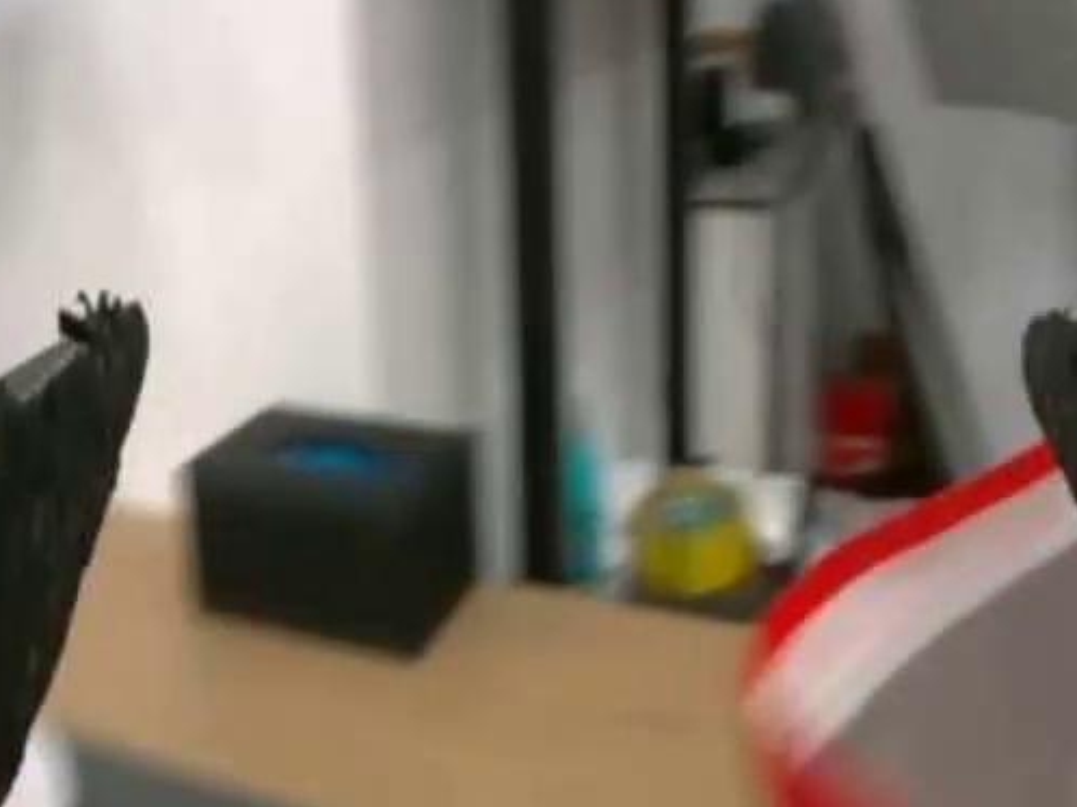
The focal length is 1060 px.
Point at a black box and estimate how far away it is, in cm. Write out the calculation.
Position in the image: (331, 522)
Edge pixels: (192, 511), (475, 548)
Size in pixels = √((475 - 192)² + (548 - 511)²) = 285 px
True size ≈ 21.5 cm
Distance from the camera = focal length × true size / size in pixels = 1060 × 21.5 / 285 = 80.0 cm
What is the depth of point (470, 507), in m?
0.815
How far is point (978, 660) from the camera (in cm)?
23.0
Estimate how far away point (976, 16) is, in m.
1.708
